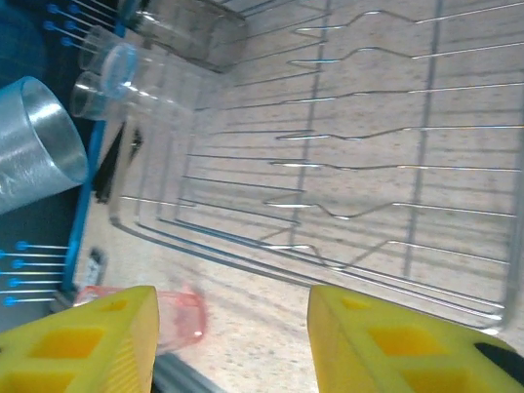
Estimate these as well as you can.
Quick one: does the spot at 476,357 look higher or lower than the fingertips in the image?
Lower
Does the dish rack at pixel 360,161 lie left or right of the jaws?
Right
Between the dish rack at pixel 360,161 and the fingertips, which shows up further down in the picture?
The fingertips
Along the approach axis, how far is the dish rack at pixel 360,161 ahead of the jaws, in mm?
253 mm
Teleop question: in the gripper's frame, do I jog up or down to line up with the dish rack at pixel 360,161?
Down
